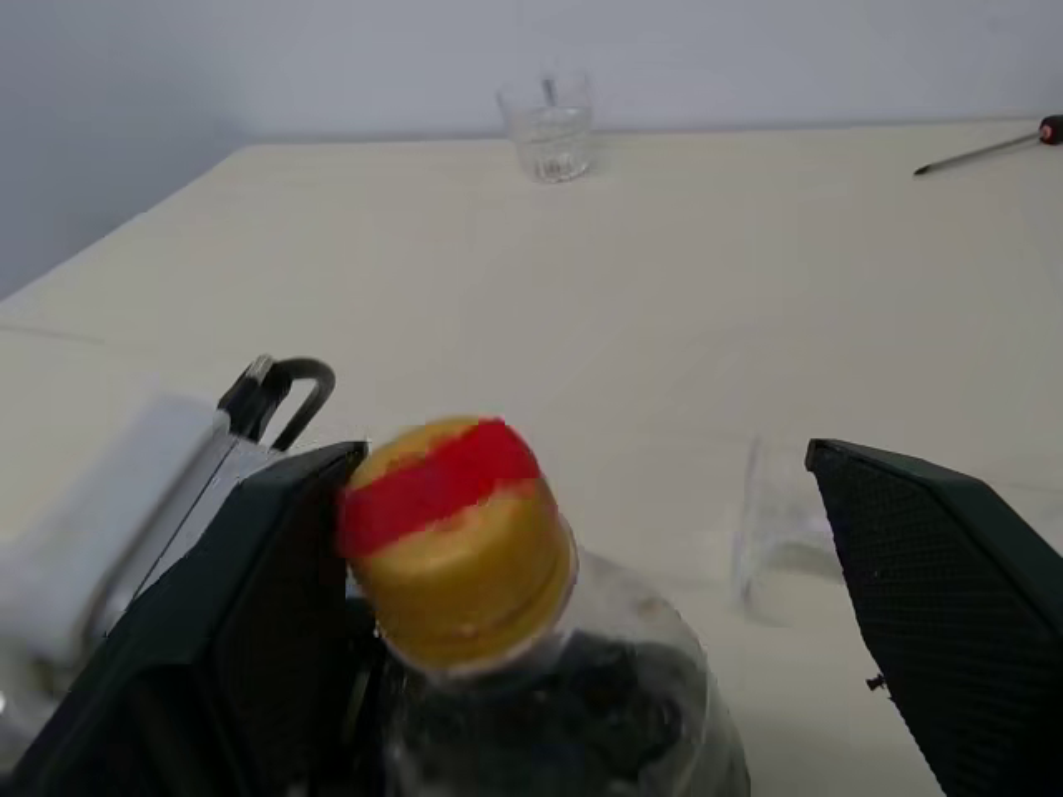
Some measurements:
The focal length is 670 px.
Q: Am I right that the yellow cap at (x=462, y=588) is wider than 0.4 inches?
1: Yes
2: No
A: 1
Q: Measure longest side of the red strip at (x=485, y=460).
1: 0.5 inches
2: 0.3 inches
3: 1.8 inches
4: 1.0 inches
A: 4
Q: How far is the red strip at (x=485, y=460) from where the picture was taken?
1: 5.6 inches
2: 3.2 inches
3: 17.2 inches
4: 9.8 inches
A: 2
